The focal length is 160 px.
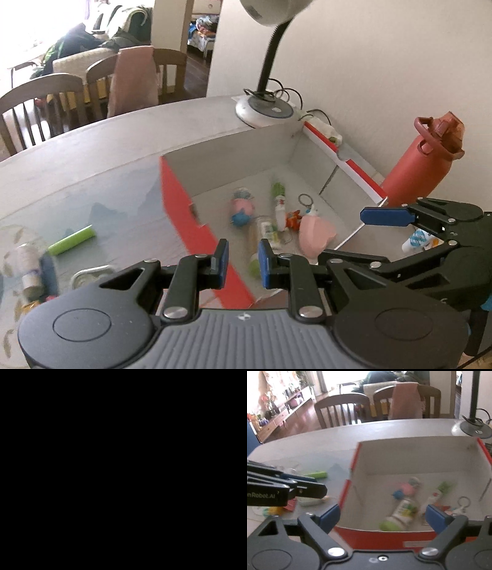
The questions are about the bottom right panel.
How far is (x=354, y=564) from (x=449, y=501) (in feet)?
1.013

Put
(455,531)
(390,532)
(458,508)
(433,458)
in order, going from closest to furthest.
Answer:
(455,531) < (390,532) < (458,508) < (433,458)

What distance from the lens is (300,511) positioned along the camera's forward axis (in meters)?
0.368

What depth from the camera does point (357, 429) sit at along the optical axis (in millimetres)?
609

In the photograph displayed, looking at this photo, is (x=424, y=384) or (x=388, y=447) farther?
(x=424, y=384)

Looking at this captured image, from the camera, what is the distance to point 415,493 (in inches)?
13.31

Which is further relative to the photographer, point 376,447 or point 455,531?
point 376,447

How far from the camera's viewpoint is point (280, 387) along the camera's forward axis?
2869 mm

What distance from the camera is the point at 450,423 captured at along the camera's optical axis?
20.74 inches

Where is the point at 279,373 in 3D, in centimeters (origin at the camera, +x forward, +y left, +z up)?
(270.2, 211.6, 218.3)

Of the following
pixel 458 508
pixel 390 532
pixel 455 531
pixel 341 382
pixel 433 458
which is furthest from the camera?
pixel 341 382

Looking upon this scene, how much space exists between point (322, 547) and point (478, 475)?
1.114ft

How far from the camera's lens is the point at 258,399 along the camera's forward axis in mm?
2397

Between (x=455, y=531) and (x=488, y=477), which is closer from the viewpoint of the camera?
(x=455, y=531)

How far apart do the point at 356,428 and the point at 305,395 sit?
3.892 m

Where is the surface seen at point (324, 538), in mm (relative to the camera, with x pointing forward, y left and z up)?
(66, 21, -31)

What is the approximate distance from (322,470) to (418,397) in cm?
76.9

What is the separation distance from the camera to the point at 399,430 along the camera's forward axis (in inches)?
21.27

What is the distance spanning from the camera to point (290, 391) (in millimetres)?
3238

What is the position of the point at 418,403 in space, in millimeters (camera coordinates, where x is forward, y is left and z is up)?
(919, -308, 428)

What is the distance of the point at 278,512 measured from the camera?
0.351 meters

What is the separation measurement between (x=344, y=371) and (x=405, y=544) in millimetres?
4853

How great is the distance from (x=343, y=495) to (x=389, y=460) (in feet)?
0.529
